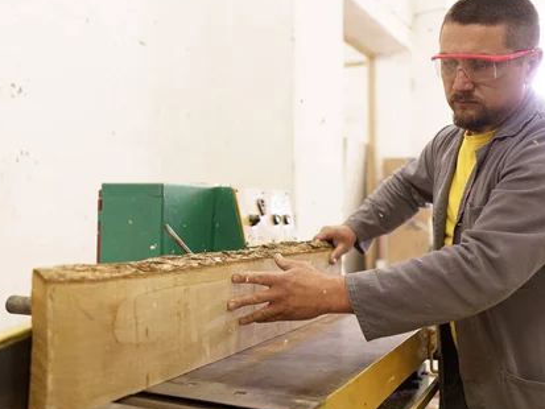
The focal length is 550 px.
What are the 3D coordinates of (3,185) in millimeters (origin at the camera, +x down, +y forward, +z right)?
(-61, 1780, -860)

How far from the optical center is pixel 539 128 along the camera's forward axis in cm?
118

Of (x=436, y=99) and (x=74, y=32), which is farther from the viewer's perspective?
(x=436, y=99)

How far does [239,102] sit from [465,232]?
1.82 meters

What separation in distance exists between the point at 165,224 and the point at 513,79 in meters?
0.96

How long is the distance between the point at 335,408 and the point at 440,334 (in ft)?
2.04

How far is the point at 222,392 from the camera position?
0.88 m

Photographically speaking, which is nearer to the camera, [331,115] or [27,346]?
[27,346]

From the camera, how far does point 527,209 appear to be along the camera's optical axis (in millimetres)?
1025

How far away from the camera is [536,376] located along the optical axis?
1155 millimetres

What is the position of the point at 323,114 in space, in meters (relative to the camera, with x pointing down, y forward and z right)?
(-0.47, 2.82, 0.27)

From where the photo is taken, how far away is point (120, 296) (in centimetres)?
86

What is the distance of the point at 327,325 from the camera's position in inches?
56.7

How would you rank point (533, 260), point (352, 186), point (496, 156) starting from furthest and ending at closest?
point (352, 186) → point (496, 156) → point (533, 260)

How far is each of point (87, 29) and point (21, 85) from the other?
386 millimetres

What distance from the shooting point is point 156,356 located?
932 millimetres

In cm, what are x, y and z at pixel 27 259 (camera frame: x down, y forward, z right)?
(18, 186, -82)

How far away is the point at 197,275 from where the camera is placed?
1003 mm

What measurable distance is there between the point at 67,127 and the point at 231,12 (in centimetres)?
113

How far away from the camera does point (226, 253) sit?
1.14m

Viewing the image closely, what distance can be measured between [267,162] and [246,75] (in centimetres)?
45

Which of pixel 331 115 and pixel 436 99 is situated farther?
pixel 436 99

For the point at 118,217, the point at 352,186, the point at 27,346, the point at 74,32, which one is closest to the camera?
the point at 27,346
